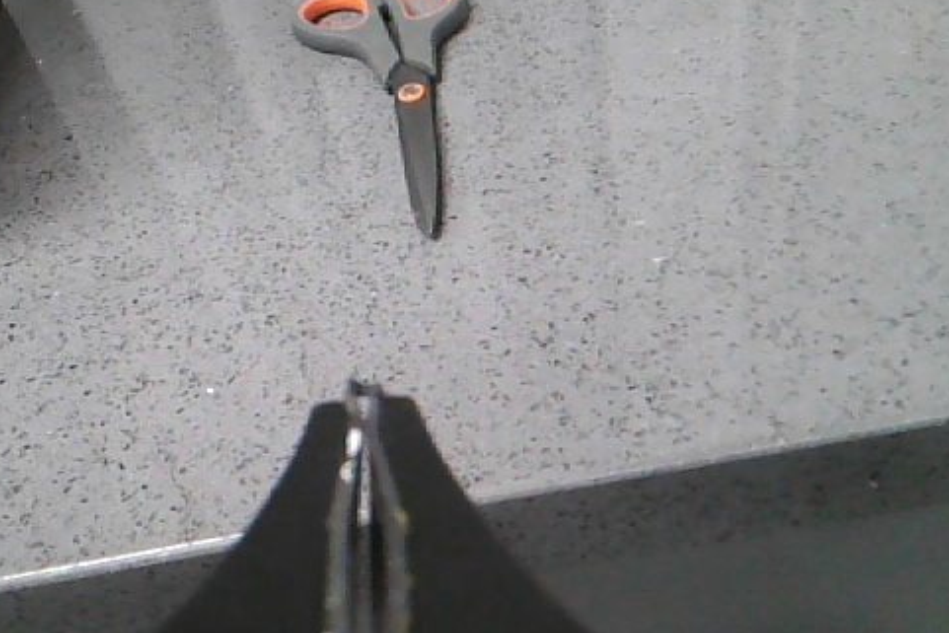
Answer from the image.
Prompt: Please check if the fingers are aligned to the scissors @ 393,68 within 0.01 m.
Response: No.

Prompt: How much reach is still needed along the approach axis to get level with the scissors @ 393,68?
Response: About 0.298 m.

